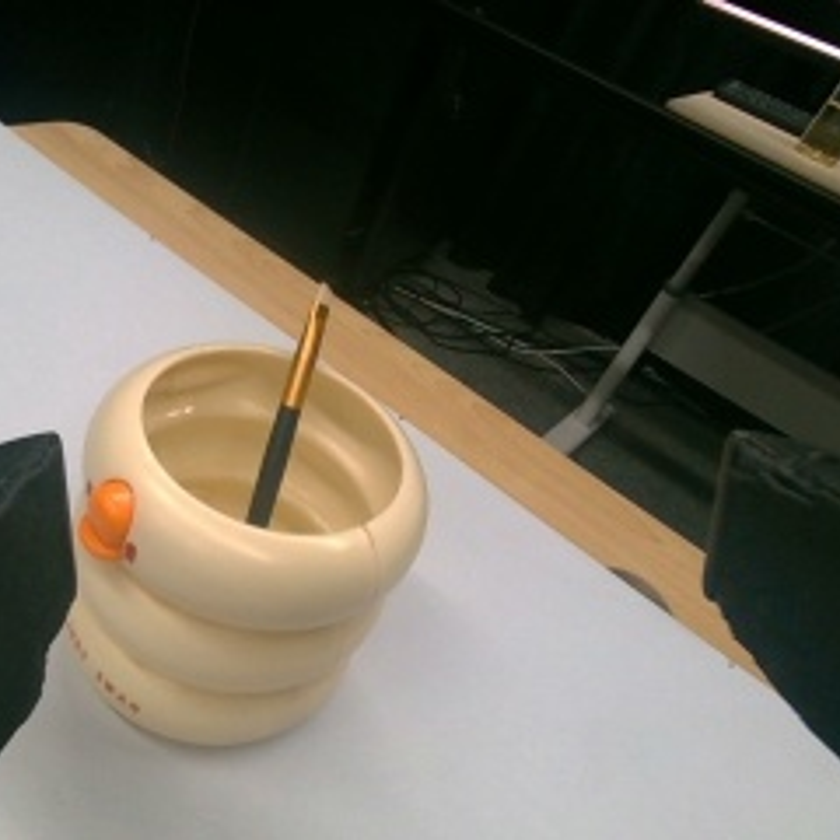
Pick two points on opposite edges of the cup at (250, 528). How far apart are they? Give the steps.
Real size ≈ 12.8 cm
Edge pixels: (230, 744), (268, 347)
Size in pixels = sqrt((268 - 230)^2 + (744 - 347)^2) = 399 px
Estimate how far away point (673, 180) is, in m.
1.826
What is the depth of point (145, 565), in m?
0.194
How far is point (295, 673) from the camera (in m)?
0.221
